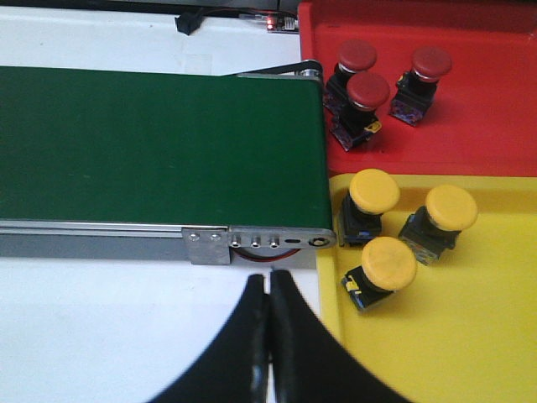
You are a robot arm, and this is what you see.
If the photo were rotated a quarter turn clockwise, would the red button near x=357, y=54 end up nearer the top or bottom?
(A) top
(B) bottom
B
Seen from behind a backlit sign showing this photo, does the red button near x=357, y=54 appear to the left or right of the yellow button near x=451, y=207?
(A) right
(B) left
A
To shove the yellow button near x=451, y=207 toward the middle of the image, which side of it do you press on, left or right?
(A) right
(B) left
A
